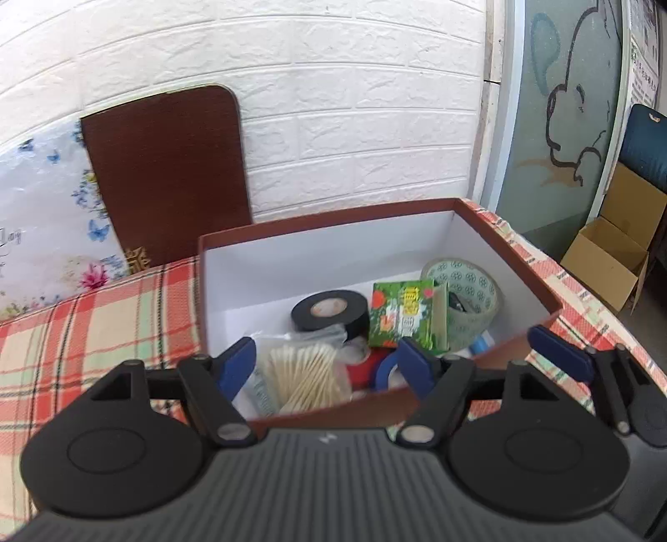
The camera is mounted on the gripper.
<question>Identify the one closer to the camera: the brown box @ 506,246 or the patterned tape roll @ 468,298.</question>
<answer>the brown box</answer>
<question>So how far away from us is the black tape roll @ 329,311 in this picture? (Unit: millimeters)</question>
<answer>300 mm</answer>
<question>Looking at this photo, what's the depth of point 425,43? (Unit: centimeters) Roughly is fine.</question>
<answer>40 cm</answer>
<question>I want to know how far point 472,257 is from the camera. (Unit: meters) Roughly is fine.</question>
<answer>0.32 m</answer>
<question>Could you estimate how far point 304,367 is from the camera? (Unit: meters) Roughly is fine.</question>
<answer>0.23 m</answer>
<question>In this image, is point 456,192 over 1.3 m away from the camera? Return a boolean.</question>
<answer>false</answer>
